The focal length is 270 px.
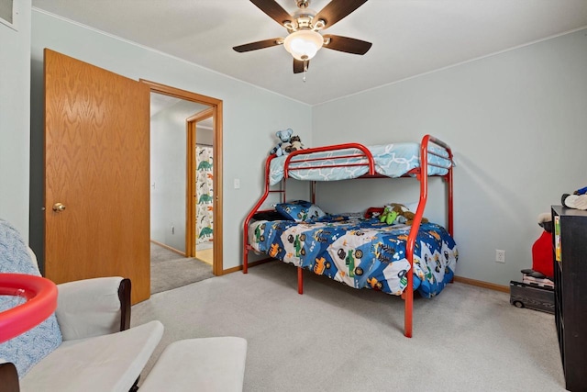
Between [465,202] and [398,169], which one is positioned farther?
[465,202]

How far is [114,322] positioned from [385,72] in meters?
3.24

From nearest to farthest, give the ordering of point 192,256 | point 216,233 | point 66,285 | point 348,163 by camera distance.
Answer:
1. point 66,285
2. point 348,163
3. point 216,233
4. point 192,256

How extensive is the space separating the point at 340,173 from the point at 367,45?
115cm

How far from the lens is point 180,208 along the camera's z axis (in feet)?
13.6

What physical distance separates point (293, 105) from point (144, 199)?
2.48m

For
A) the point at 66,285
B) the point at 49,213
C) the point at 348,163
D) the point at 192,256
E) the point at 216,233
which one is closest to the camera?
the point at 66,285

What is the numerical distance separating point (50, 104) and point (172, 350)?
1888 millimetres

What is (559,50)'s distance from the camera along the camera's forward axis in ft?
7.48

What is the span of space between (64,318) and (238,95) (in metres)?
2.76

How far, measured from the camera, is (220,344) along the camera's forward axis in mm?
1063

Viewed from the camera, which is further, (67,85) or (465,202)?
(465,202)

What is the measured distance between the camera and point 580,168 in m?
2.20

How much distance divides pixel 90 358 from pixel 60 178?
145 cm

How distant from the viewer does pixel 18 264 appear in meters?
1.10

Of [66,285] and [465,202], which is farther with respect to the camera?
[465,202]

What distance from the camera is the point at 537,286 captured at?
84.7 inches

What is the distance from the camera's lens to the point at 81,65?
197 centimetres

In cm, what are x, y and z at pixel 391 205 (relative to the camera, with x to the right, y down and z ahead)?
(115, 11, 313)

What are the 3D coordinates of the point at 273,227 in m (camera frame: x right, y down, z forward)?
(-0.21, 0.33, 2.82)

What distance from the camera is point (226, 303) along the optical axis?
236 cm

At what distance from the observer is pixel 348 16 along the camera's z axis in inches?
78.6

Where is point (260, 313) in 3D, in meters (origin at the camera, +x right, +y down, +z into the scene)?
(-0.27, 0.96, 2.17)
